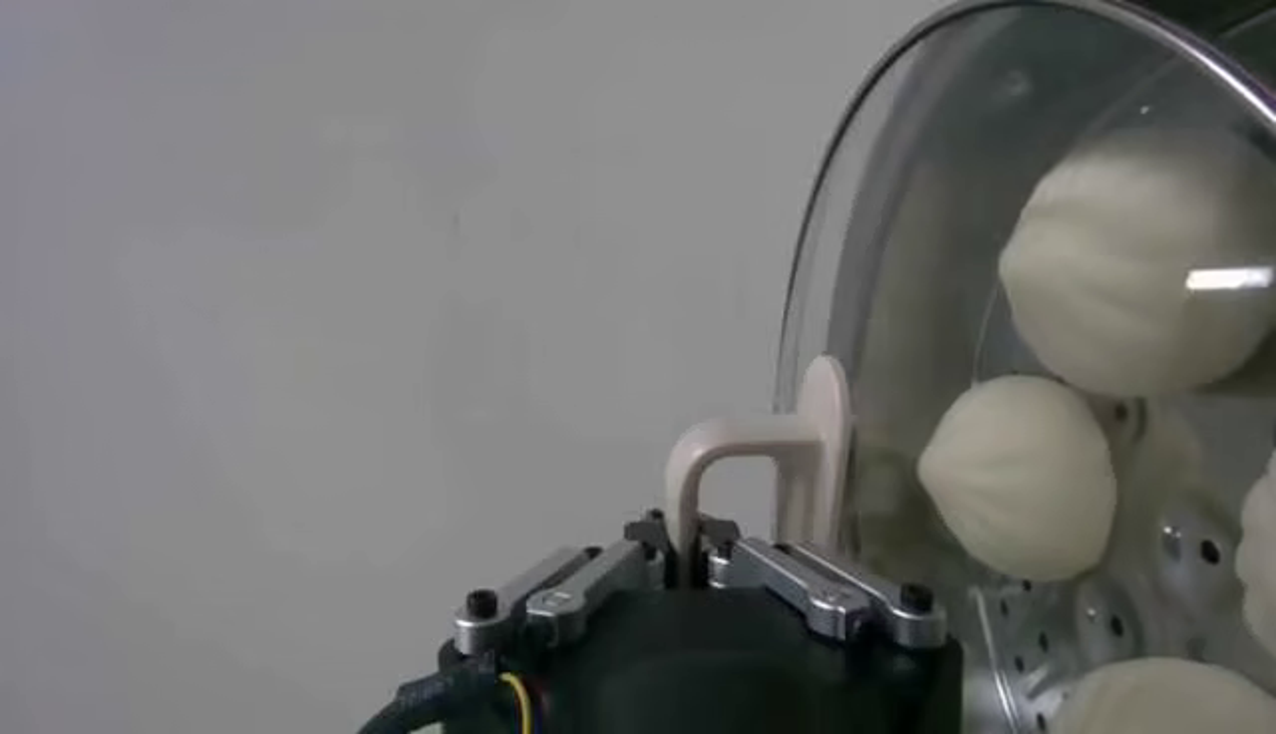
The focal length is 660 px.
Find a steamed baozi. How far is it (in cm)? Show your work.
Location: (1027, 475)
Edge pixels: (972, 390), (1080, 571)
Span in the image = sqrt((1080 - 972)^2 + (571 - 390)^2) = 211 px
Real span: about 7.3 cm
Distance = focal length * real span / span in the image = 660 * 7.3 / 211 = 22.8 cm
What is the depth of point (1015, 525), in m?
0.229
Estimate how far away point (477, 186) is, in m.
0.497
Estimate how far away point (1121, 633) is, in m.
0.221
